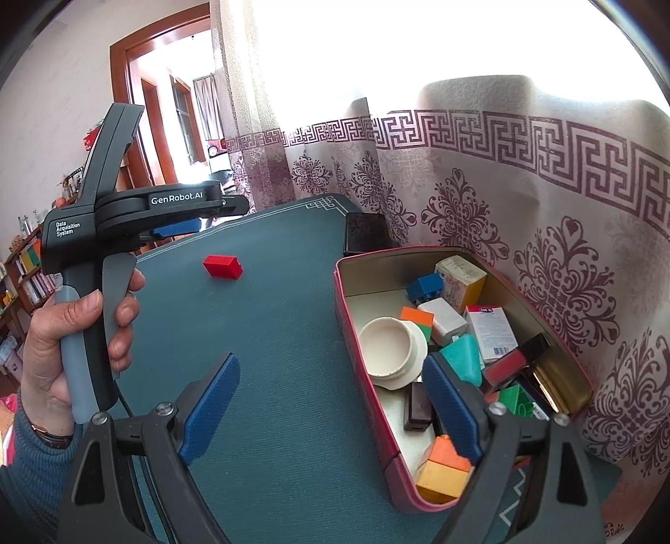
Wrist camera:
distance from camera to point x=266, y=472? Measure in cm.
It's 16.6 cm away.

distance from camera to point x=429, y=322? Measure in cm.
It's 22.8 cm away.

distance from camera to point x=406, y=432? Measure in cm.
It's 17.5 cm away.

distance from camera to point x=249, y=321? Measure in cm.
It's 31.2 cm away.

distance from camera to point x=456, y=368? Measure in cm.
It's 17.2 cm away.

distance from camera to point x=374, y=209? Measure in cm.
It's 52.0 cm away.

